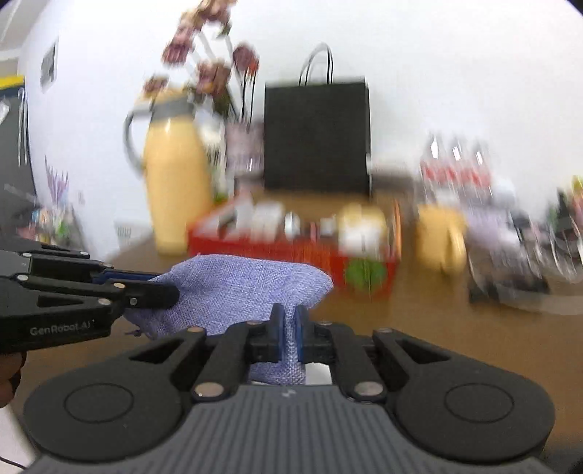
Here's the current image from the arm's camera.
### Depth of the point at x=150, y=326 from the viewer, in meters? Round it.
0.17 m.

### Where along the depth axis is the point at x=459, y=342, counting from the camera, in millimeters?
258 mm.

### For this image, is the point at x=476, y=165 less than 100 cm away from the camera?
Yep.

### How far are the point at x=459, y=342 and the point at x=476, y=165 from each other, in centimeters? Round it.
47 cm.

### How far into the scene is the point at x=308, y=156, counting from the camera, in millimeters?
608 mm.

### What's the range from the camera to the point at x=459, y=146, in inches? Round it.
21 in.

